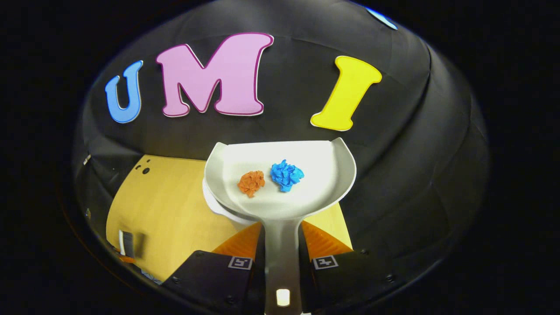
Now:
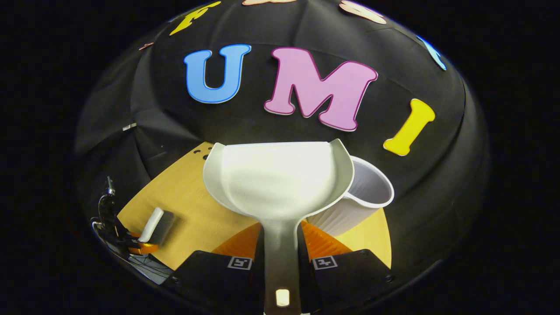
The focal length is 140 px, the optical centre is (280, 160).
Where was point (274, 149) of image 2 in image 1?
moved
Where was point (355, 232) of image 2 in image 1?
hidden
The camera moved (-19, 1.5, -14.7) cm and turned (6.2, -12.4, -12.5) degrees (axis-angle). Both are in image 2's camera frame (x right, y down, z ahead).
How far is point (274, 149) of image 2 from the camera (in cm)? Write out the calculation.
Same point in image 1: it moved, so can't triangulate
Depth by eye: about 20.0 cm
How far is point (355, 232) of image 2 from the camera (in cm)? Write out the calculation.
Same point in image 1: hidden, so can't triangulate
Depth by eye: about 40.9 cm
